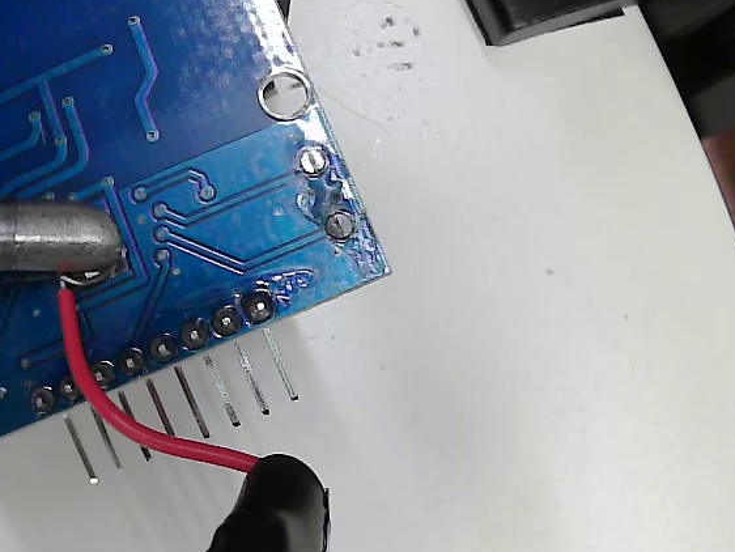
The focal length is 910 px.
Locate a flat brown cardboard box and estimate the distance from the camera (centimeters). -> Can't see any flat brown cardboard box.
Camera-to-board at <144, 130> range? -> 13.0 centimeters.
